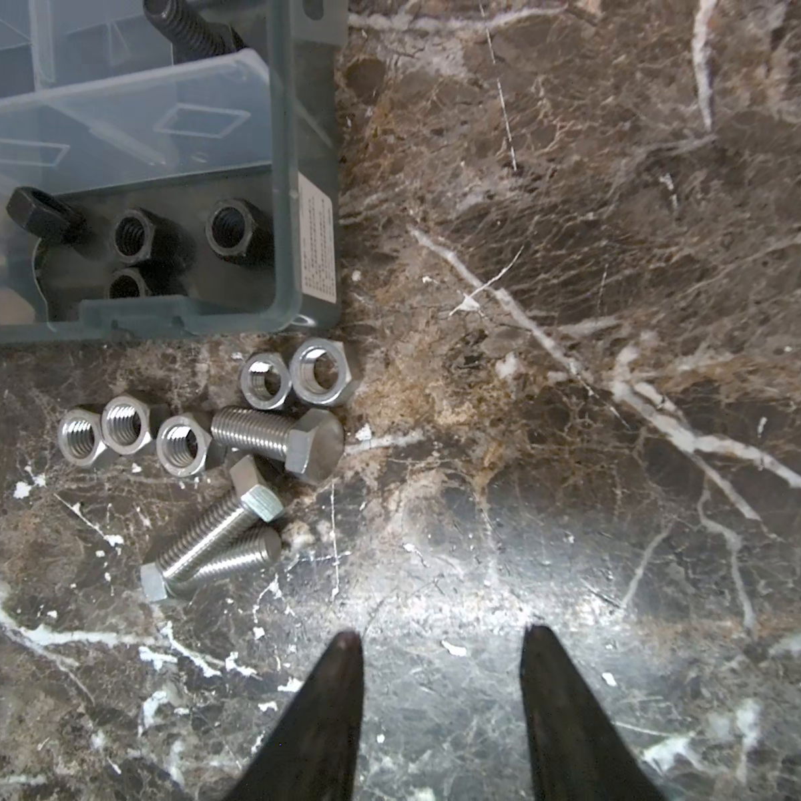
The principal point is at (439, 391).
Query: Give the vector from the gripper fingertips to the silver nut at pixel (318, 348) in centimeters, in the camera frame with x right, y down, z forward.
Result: (-4.7, -6.8, 7.7)
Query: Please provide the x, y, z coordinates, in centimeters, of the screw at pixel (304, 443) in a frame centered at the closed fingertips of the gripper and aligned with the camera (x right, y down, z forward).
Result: (-4.9, -3.5, 6.5)
